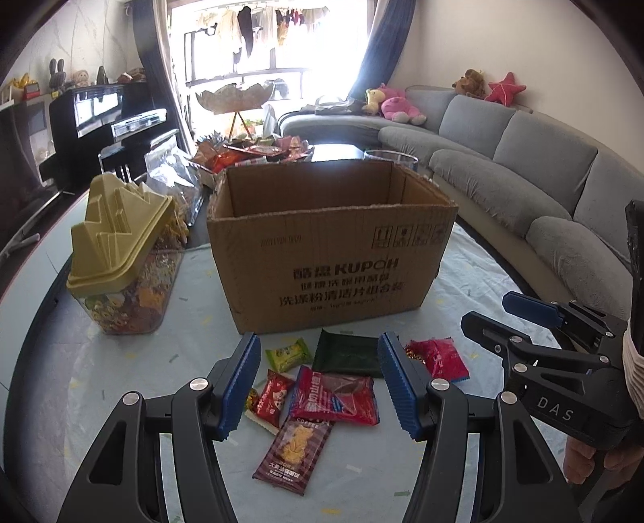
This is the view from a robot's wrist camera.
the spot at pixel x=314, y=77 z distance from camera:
306 cm
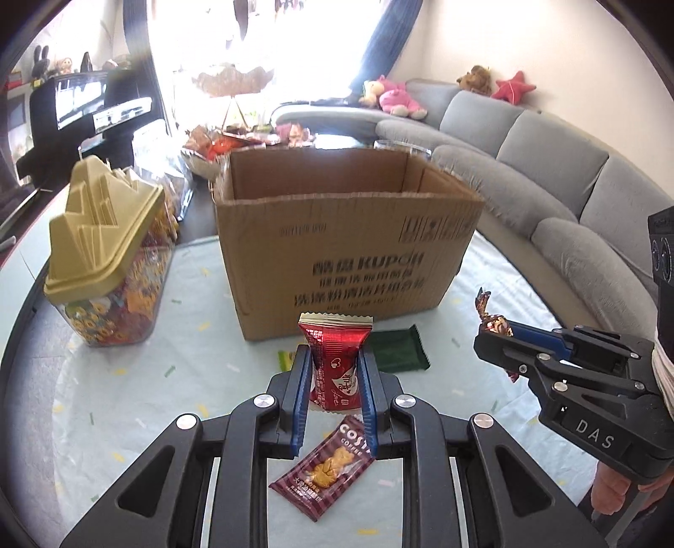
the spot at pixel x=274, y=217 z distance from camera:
16 cm
